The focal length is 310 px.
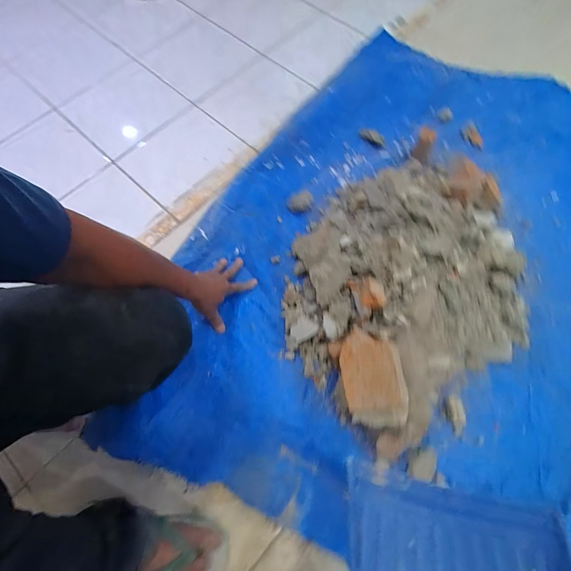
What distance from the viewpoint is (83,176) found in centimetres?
91.8

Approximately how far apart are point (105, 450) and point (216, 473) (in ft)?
0.68

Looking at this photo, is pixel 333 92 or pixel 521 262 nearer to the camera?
pixel 521 262

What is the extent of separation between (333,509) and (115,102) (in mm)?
1335

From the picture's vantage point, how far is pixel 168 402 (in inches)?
23.98

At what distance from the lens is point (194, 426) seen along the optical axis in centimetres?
59.8

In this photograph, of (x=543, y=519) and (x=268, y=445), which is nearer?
(x=543, y=519)

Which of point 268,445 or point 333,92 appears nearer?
point 268,445

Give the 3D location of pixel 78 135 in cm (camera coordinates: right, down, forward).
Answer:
(-61.9, -45.0, 91.4)

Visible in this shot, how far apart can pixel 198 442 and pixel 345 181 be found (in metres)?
0.70

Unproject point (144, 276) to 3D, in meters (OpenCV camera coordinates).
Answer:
(-0.211, -0.013, 0.457)

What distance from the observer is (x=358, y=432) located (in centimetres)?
58.1

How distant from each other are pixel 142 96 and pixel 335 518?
134.7 centimetres

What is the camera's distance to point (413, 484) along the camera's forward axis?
0.44 metres

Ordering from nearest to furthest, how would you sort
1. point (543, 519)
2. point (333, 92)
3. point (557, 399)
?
point (543, 519)
point (557, 399)
point (333, 92)

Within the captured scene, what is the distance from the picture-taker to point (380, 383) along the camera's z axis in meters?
0.50

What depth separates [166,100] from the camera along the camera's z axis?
105.8 centimetres

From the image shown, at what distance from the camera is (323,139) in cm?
83.1

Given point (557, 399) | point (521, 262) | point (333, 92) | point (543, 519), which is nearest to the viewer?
point (543, 519)

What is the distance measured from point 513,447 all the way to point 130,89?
148.2cm

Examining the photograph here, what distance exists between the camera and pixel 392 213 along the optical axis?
2.093 ft

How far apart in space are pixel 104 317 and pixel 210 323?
0.29 metres

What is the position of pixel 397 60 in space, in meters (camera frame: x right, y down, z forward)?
(0.320, -0.642, 0.871)
